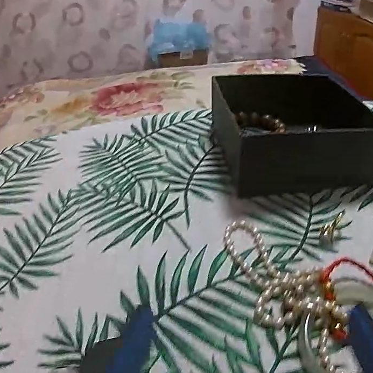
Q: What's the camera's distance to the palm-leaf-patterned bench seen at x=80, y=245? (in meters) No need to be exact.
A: approximately 0.23 meters
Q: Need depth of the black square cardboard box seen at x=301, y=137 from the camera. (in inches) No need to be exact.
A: approximately 9 inches
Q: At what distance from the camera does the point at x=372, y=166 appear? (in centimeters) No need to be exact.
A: approximately 24 centimeters
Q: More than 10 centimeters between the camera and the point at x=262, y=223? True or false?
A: true
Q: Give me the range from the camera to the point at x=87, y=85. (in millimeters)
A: approximately 1307 millimeters
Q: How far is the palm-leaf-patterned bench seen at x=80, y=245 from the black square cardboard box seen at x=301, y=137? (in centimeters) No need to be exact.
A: approximately 17 centimeters
